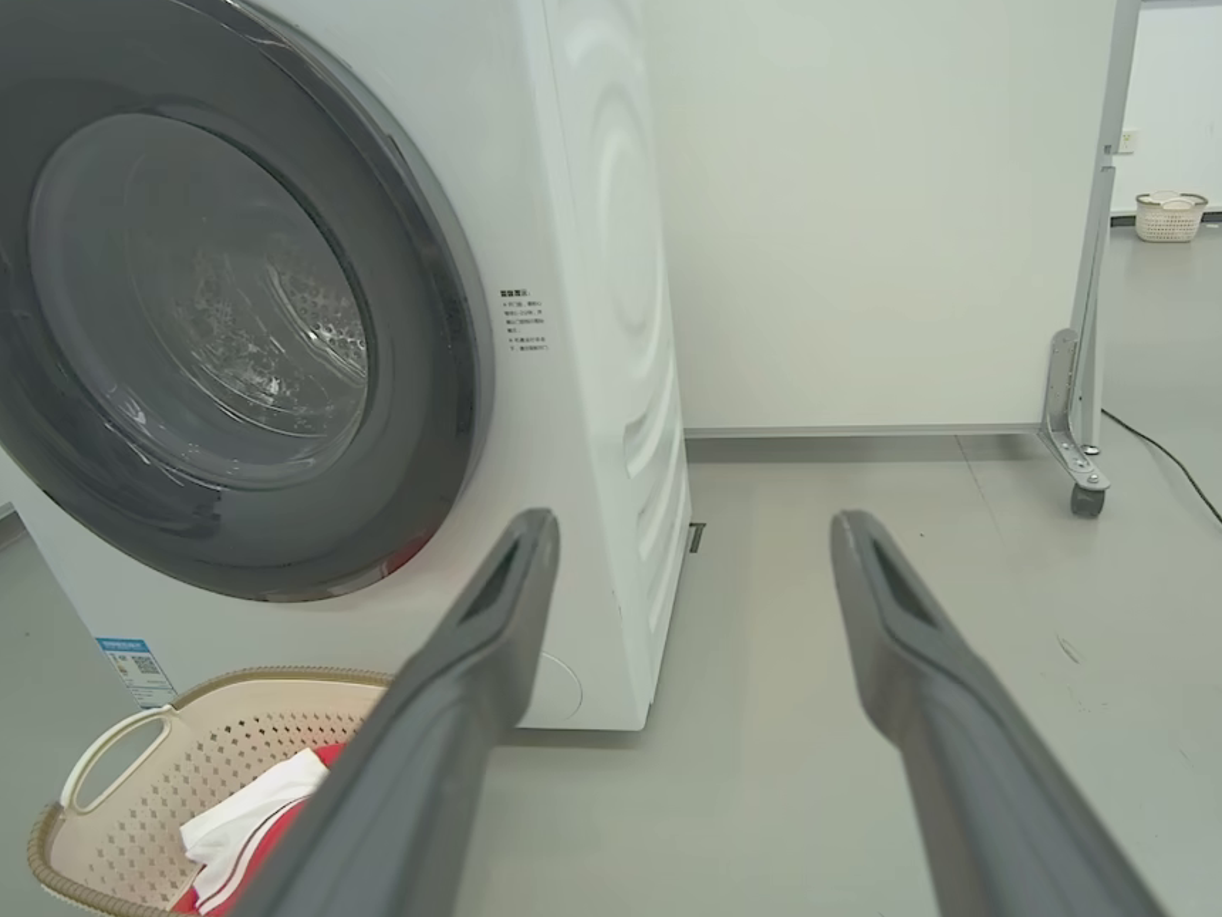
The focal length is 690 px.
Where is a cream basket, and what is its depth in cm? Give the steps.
Location: (114, 822)
Endpoints: (96, 914), (272, 666)
Apparent size = √((272 - 96)² + (914 - 666)²) = 304 px
True size ≈ 23.8 cm
Depth = focal length · true size / apparent size = 690 · 23.8 / 304 = 54.0 cm
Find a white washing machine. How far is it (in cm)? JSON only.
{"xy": [598, 326], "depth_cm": 57.7}
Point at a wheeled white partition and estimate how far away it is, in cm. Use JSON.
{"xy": [1082, 425], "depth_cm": 110.1}
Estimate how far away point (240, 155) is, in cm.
47.4
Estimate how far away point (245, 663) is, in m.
0.739
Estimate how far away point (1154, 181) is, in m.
2.766
